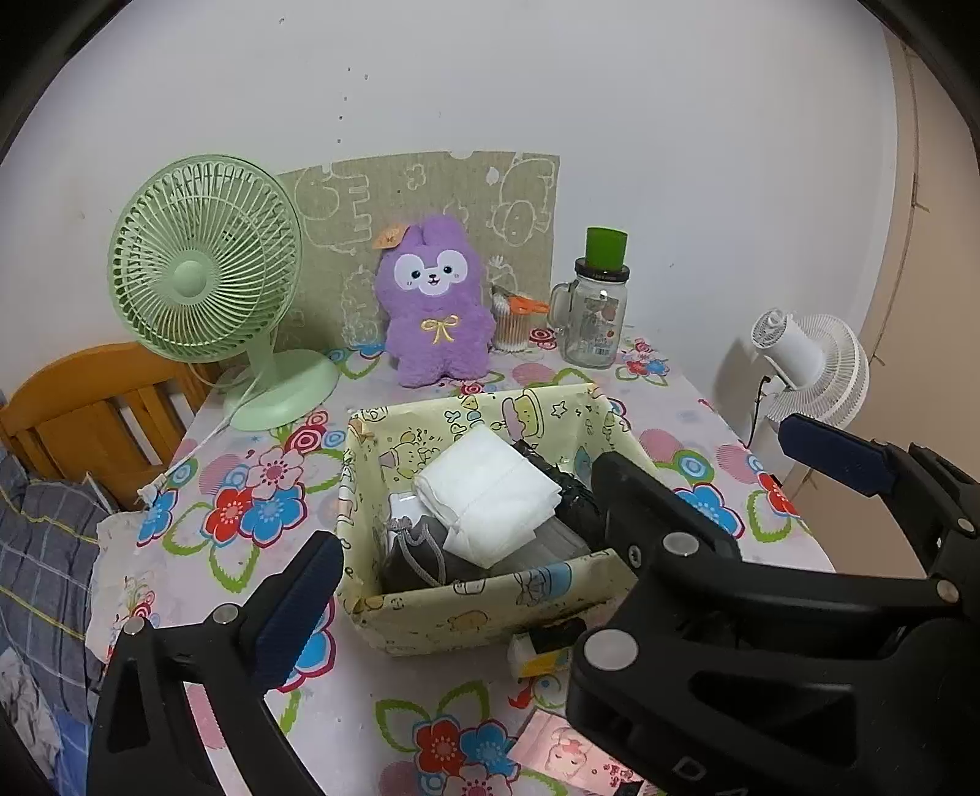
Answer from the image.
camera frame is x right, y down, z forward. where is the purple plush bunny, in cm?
(-7.3, -14.3, 42.5)

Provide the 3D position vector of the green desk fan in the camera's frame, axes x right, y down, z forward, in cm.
(-25.2, -13.7, 23.2)

